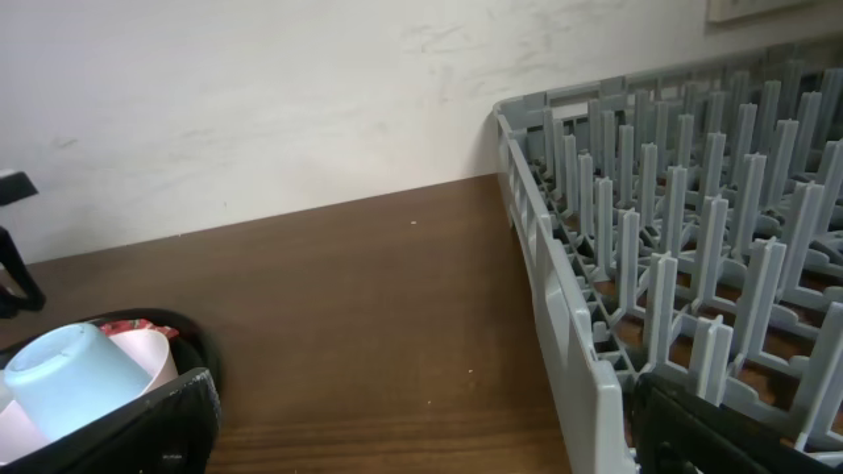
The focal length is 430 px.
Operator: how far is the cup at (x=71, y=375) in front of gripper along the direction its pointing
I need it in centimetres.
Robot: 14.9
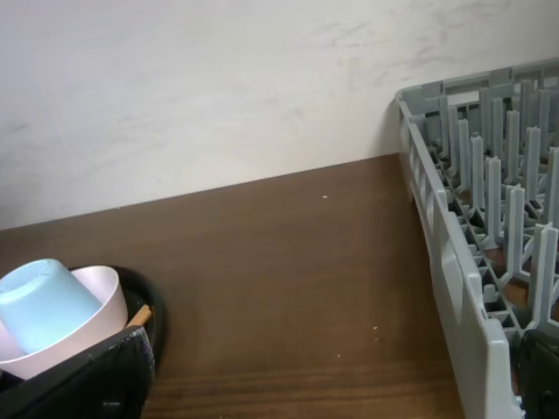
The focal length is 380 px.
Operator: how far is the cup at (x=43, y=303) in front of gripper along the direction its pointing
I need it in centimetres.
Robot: 18.7
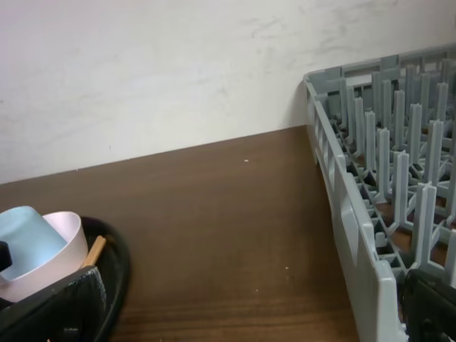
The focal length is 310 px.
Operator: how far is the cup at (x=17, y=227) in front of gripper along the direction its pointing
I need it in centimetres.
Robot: 19.6
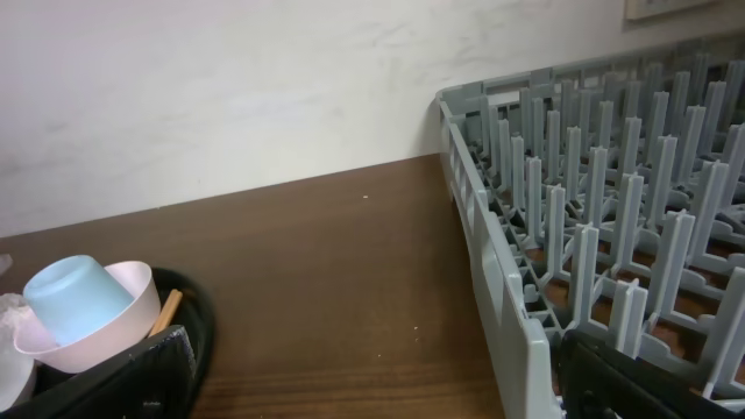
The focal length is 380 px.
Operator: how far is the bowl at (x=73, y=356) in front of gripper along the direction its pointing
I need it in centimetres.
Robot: 16.1
